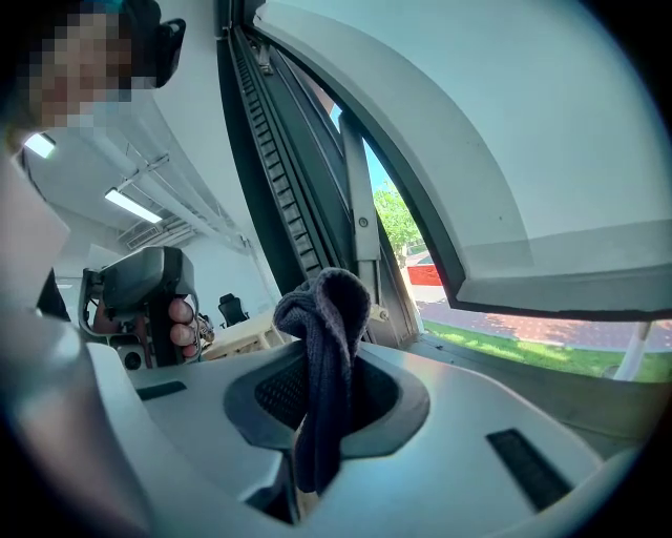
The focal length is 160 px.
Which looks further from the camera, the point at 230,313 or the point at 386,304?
the point at 230,313

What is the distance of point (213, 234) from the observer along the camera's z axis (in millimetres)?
2018

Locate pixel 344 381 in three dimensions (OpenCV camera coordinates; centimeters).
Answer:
(0.6, 6.6, 7.7)

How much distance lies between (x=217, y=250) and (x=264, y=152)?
383.0 cm

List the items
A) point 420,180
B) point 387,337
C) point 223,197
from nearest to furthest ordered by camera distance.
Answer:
point 420,180 → point 387,337 → point 223,197

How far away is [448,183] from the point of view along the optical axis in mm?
154

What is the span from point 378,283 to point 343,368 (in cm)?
11.1

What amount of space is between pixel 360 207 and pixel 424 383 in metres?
0.162

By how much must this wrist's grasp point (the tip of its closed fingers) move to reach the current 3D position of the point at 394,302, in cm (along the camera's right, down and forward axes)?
(8.9, -0.2, 10.1)

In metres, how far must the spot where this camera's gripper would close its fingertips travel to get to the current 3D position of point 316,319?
0.038

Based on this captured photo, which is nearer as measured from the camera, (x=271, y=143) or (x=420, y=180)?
(x=271, y=143)

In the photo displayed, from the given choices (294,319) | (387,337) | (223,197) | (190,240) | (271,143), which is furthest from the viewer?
(190,240)

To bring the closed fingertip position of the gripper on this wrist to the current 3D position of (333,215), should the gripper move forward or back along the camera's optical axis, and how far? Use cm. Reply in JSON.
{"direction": "forward", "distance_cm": 5.6}

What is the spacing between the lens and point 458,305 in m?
0.179

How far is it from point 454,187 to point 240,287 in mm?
3774

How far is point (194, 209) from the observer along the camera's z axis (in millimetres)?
1236

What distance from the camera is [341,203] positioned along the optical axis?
17.5 centimetres

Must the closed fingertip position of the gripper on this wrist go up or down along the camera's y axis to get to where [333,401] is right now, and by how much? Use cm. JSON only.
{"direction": "down", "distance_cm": 2.9}

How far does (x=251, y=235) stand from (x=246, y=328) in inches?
53.43

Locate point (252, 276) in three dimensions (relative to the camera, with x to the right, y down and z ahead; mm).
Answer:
(-1801, 260, 3247)

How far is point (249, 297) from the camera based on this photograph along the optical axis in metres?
3.213

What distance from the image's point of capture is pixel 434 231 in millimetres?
172

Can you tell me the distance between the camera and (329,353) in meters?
0.077

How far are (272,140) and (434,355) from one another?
313 mm

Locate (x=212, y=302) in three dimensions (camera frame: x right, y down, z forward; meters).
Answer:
(-2.698, 0.820, 2.959)

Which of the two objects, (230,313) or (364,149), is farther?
(230,313)

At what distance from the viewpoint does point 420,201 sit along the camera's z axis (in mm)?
168
